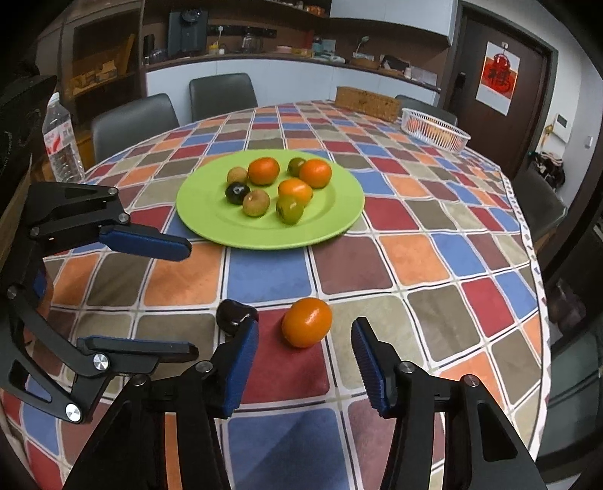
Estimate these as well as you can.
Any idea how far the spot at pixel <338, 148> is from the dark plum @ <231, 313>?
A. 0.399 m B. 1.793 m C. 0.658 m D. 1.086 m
A.
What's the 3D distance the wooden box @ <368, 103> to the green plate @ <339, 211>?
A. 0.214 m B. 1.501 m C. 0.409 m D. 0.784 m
D.
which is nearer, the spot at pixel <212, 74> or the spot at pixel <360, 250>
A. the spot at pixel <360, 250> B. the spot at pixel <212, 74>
A.
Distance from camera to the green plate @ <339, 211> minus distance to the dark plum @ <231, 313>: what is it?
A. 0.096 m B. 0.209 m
A.
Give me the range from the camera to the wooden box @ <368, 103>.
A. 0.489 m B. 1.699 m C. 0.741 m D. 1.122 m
C.
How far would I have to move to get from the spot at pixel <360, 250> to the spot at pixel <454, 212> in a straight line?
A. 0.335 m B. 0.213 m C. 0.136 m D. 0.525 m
B.
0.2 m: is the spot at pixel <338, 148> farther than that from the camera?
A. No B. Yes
B.
